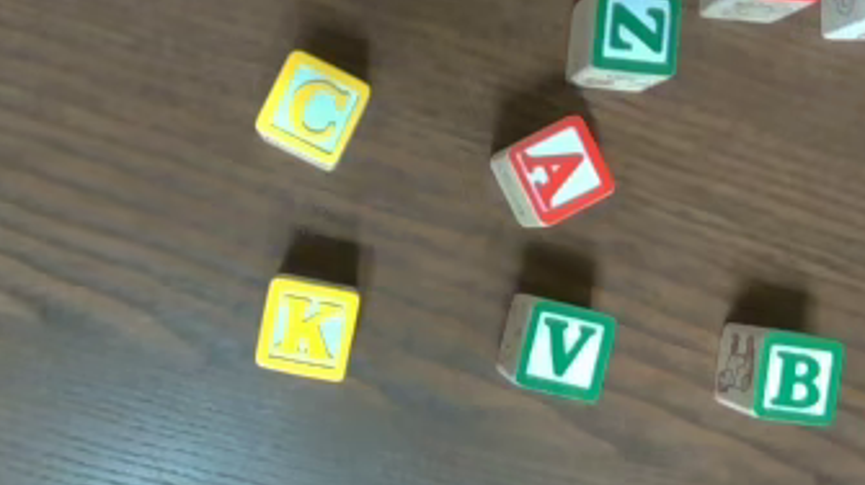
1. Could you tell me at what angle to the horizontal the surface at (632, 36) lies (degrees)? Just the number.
1
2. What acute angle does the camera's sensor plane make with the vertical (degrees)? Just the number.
83
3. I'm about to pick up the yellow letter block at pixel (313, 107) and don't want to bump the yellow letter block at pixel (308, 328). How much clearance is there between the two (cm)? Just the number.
3.7
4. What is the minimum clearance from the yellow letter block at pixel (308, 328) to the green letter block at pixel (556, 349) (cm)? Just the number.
5.4
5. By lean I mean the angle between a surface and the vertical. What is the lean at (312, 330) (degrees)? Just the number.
89
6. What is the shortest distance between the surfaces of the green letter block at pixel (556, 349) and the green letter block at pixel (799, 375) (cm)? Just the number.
5.3
